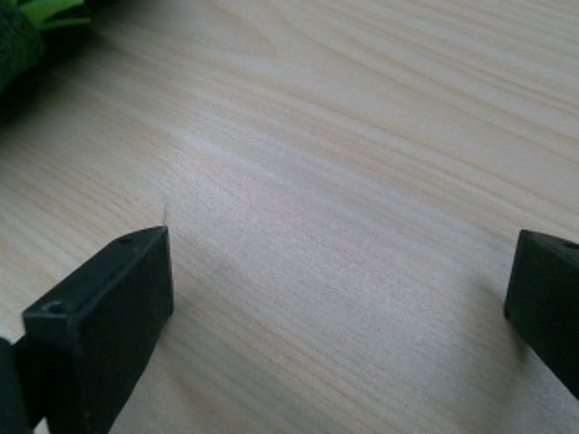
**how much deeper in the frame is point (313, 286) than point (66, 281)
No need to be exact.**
4 centimetres.

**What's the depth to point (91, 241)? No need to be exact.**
Looks like 11 centimetres.

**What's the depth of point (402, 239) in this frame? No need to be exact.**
About 11 centimetres.

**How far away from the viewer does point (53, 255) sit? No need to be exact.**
11 centimetres or so.

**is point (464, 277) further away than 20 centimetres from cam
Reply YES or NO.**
NO

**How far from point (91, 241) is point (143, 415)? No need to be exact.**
Approximately 5 centimetres.

